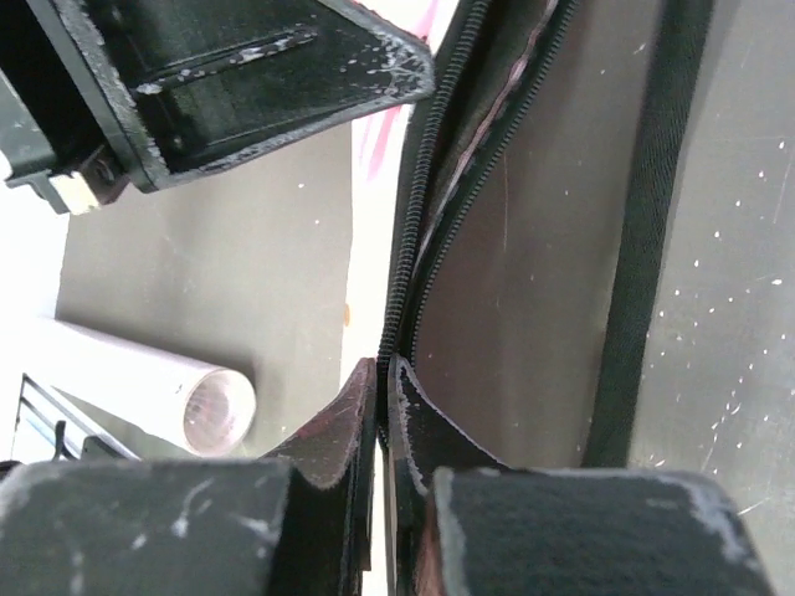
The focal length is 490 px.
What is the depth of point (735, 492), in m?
0.21
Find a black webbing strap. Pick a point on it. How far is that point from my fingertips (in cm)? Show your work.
Where the fingertips would meet: at (385, 368), depth ≈ 14.9 cm
Black webbing strap: at (686, 19), depth ≈ 23.0 cm
Forward = object depth - fingertip depth = 23.0 - 14.9 = 8.1 cm
Right of the fingertips ≈ 14.2 cm
Down from the fingertips ≈ -15.5 cm
Distance = sqrt(forward^2 + right^2 + down^2) = sqrt(8.1^2 + 14.2^2 + (-15.5)^2) = 22.5 cm
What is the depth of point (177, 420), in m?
0.34
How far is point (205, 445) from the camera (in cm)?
36.3
